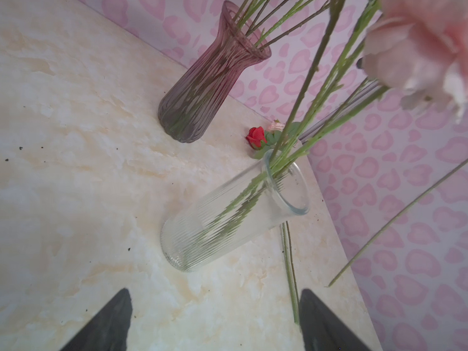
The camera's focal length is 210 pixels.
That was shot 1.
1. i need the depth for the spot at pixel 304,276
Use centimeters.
roughly 50.2cm
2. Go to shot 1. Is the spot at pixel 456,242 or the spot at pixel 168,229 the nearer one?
the spot at pixel 168,229
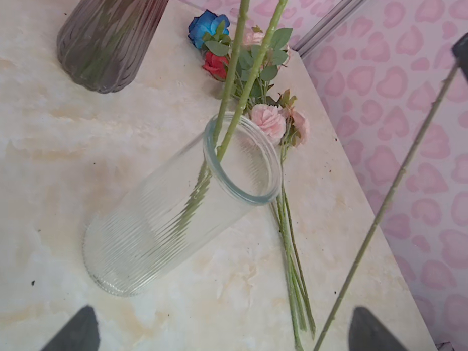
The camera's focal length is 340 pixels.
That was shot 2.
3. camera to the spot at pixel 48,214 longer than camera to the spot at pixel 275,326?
no
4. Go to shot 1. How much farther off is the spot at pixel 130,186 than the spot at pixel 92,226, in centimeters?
roughly 6.0cm
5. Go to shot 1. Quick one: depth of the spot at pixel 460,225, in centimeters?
roughly 60.8cm
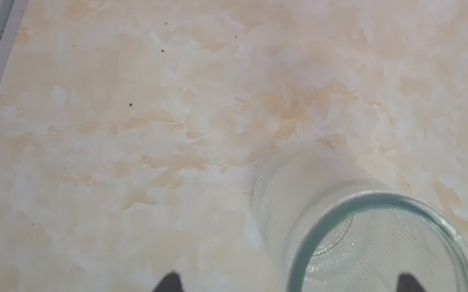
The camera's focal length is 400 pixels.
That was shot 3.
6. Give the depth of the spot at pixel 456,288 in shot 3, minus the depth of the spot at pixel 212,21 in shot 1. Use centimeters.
-39.7cm
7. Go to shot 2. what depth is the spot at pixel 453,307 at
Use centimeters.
roughly 73.7cm
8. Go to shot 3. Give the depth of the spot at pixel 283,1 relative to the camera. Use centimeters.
roughly 33.3cm
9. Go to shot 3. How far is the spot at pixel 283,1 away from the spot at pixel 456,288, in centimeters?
roughly 25.4cm
